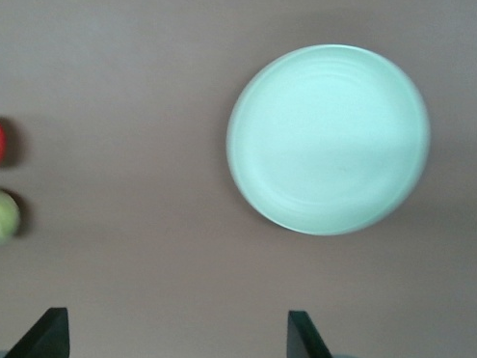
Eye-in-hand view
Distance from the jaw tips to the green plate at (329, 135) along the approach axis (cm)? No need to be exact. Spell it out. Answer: thirty centimetres
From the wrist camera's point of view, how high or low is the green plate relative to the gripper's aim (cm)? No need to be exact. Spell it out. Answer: up: eight centimetres
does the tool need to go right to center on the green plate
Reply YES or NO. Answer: YES
